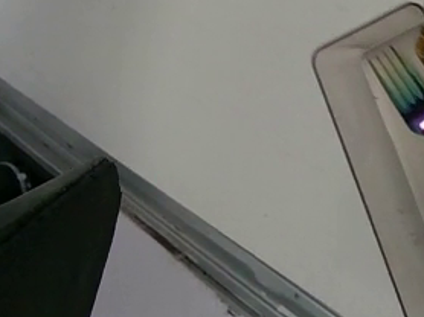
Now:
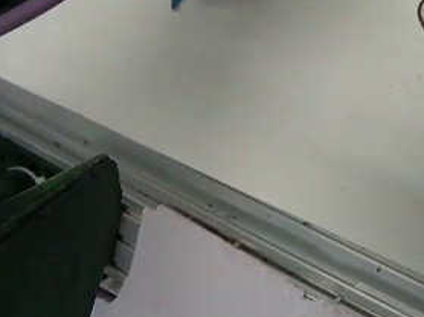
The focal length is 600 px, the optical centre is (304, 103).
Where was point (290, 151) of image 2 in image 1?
[226, 175]
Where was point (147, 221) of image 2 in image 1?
hidden
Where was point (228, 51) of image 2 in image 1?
[182, 76]
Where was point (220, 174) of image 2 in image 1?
[169, 188]
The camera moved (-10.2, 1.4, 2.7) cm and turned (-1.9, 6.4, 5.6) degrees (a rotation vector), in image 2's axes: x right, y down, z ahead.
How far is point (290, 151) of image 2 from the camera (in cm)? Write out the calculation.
In image 1: (226, 175)
Lens distortion: small
Corrected for the turn = (226, 175) rotated by (1.9, -6.4, -5.6) degrees = (164, 167)
Shift in x = 164 - 290 = -126 px
Pixels from centre = 164 - 304 = -140 px
Depth = (focal length * move right - pixels from centre * move ahead) / shift = (600 * (-10.2) - (-140) * 2.7) / (-126) = (-6120 - (-378)) / (-126) = -5742 / (-126) = 45.6 cm
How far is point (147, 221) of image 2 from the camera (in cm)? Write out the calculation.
In image 1: hidden, so can't triangulate
Estimated depth ~ 53.0 cm
